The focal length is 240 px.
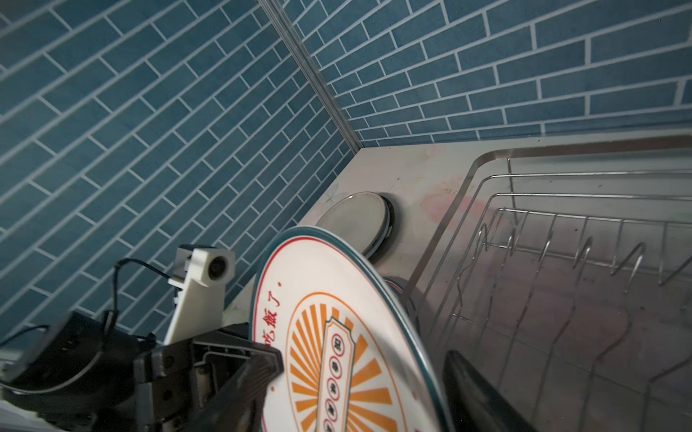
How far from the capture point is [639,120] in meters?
0.372

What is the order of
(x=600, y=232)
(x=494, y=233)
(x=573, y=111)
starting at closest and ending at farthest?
1. (x=600, y=232)
2. (x=494, y=233)
3. (x=573, y=111)

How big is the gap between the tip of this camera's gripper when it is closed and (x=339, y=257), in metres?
0.043

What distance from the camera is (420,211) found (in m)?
0.502

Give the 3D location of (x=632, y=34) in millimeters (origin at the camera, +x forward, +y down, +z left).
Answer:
(317, -236, -364)

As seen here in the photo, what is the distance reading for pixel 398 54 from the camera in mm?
544

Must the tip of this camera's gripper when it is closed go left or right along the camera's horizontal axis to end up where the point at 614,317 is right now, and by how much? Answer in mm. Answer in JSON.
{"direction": "right", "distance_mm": 271}

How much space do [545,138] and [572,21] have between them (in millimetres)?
162

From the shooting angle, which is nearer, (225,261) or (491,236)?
(225,261)

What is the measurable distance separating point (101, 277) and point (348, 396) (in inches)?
28.23

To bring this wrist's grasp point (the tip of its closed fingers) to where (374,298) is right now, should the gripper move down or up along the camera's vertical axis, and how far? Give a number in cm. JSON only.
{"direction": "up", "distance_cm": 2.3}

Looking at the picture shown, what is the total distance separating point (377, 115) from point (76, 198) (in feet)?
2.432

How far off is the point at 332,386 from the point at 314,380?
0.018 meters

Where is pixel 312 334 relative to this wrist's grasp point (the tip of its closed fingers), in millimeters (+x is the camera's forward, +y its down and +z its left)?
(56, 12, 23)

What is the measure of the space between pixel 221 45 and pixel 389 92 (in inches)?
17.43

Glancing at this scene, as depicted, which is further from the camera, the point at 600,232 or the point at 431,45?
the point at 431,45

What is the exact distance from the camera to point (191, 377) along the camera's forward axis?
0.176 meters

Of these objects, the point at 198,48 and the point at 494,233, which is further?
the point at 198,48

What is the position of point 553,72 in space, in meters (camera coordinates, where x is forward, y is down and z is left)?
(0.395, -0.236, -0.328)

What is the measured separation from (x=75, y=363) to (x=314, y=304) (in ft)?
0.626

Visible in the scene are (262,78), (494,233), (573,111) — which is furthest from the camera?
(262,78)

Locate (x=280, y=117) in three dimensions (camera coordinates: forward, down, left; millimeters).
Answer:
(737, -310, 216)

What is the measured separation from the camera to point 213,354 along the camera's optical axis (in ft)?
0.584

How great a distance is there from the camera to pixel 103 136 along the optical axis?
1.711 ft

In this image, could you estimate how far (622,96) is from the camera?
0.366m

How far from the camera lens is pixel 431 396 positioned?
7.5 centimetres

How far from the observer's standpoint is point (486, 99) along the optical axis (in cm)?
49.7
